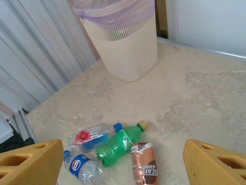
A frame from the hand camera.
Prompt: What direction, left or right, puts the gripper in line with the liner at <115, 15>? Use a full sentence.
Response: To bring the tool in line with the liner at <115, 15>, nudge it left.

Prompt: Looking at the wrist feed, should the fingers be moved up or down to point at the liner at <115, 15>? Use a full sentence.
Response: In the camera picture, the jaws need to travel toward the liner at <115, 15> by going up.

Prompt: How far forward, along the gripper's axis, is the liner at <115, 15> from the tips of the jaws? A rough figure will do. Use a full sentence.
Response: The gripper's remaining advance to be level with the liner at <115, 15> is 0.40m.

